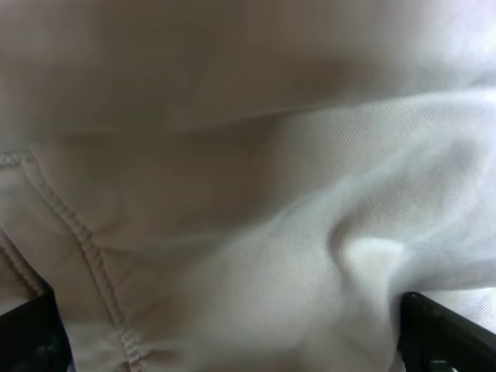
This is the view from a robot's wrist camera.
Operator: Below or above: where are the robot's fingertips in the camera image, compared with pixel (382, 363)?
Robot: above
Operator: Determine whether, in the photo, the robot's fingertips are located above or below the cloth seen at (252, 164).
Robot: below
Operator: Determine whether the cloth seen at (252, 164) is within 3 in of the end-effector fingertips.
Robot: yes
